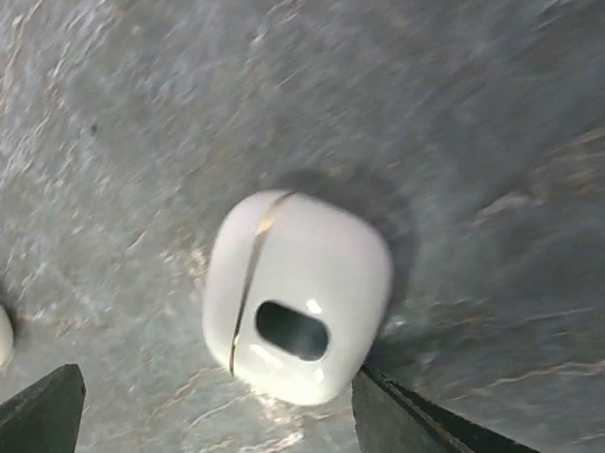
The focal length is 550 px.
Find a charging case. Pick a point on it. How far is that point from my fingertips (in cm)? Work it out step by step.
Where the fingertips would meet: pixel (218, 377), depth: about 14.9 cm
Charging case: pixel (301, 271), depth: about 12.4 cm
Forward = object depth - fingertip depth = 12.4 - 14.9 = -2.5 cm
Right of the fingertips: about 1.9 cm
Down from the fingertips: about -2.7 cm
Total distance = sqrt(forward^2 + right^2 + down^2) = sqrt((-2.5)^2 + 1.9^2 + (-2.7)^2) = 4.1 cm
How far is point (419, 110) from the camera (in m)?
0.118
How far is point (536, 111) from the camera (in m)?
0.107
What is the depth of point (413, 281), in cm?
13.3
